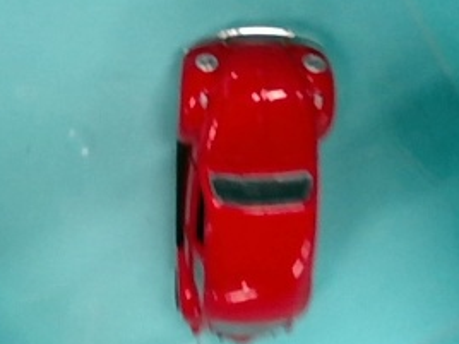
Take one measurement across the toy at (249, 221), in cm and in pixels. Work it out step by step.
Physical size: about 11.1 cm
Endpoints: (243, 341), (260, 29)
Apparent size = sqrt((260 - 243)^2 + (341 - 29)^2) = 312 px
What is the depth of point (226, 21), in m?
0.228
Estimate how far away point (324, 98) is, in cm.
21.7
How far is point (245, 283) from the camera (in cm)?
22.4
